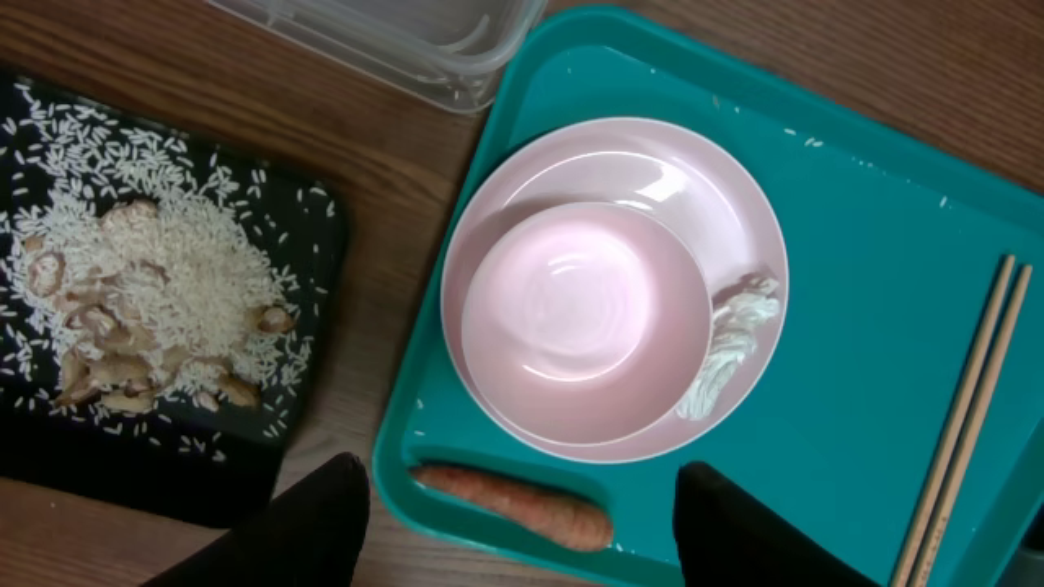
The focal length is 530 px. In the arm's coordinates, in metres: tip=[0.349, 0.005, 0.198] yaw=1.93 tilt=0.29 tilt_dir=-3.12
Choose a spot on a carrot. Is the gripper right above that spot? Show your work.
Carrot: at (552, 514)
Where the gripper would land: (485, 294)
Gap right in the picture ≈ 0.037 m
Gap up in the picture ≈ -0.127 m
Picture right, in the arm's axes = (cos(yaw), sin(yaw)) = (cos(1.93), sin(1.93)) = (-0.352, 0.936)
Picture up, in the arm's axes = (-sin(yaw), cos(yaw)) = (-0.936, -0.352)
Move = gap right × picture right + gap up × picture up = 0.037 × (-0.352, 0.936) + (-0.127) × (-0.936, -0.352) = (0.106, 0.079) m
New position = tip + move = (0.349, 0.005) + (0.106, 0.079) = (0.455, 0.084) m
Distance to move = √(0.106² + 0.079²) = 0.132 m
Lined up (within 0.02 m)? 0.132 ≥ 0.02, so no
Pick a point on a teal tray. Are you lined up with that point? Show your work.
Teal tray: at (904, 220)
Where the gripper would land: (485, 294)
Gap right in the picture ≈ 0.244 m
Gap up in the picture ≈ 0.040 m
Picture right, in the arm's axes = (cos(yaw), sin(yaw)) = (cos(1.93), sin(1.93)) = (-0.352, 0.936)
Picture up, in the arm's axes = (-sin(yaw), cos(yaw)) = (-0.936, -0.352)
Move = gap right × picture right + gap up × picture up = 0.244 × (-0.352, 0.936) + 0.040 × (-0.936, -0.352) = (-0.123, 0.214) m
New position = tip + move = (0.349, 0.005) + (-0.123, 0.214) = (0.226, 0.219) m
Distance to move = √((-0.123)² + 0.214²) = 0.247 m
Lined up (within 0.02 m)? 0.247 ≥ 0.02, so no
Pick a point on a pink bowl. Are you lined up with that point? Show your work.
Pink bowl: at (584, 328)
Where the gripper would land: (485, 294)
Gap right in the picture ≈ 0.054 m
Gap up in the picture ≈ -0.020 m
Picture right, in the arm's axes = (cos(yaw), sin(yaw)) = (cos(1.93), sin(1.93)) = (-0.352, 0.936)
Picture up, in the arm's axes = (-sin(yaw), cos(yaw)) = (-0.936, -0.352)
Move = gap right × picture right + gap up × picture up = 0.054 × (-0.352, 0.936) + (-0.020) × (-0.936, -0.352) = (0.000, 0.058) m
New position = tip + move = (0.349, 0.005) + (0.000, 0.058) = (0.349, 0.063) m
Distance to move = √(0.000² + 0.058²) = 0.058 m
Lined up (within 0.02 m)? 0.058 ≥ 0.02, so no
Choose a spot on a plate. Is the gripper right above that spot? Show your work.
Plate: at (640, 163)
Where the gripper would land: (485, 294)
Gap right in the picture ≈ 0.078 m
Gap up in the picture ≈ 0.068 m
Picture right, in the arm's axes = (cos(yaw), sin(yaw)) = (cos(1.93), sin(1.93)) = (-0.352, 0.936)
Picture up, in the arm's axes = (-sin(yaw), cos(yaw)) = (-0.936, -0.352)
Move = gap right × picture right + gap up × picture up = 0.078 × (-0.352, 0.936) + 0.068 × (-0.936, -0.352) = (-0.091, 0.049) m
New position = tip + move = (0.349, 0.005) + (-0.091, 0.049) = (0.258, 0.054) m
Distance to move = √((-0.091)² + 0.049²) = 0.103 m
Lined up (within 0.02 m)? 0.103 ≥ 0.02, so no
